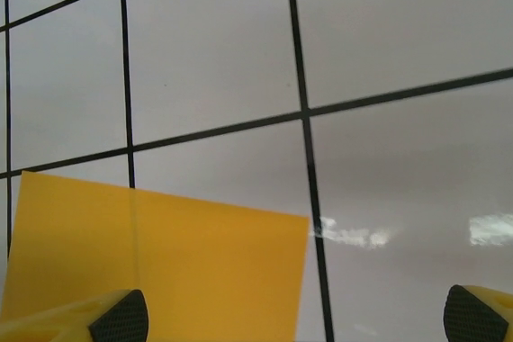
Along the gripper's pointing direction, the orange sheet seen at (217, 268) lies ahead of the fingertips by 62 mm.
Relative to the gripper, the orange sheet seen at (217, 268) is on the left.
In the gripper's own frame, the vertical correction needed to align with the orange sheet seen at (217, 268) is 42 mm down.
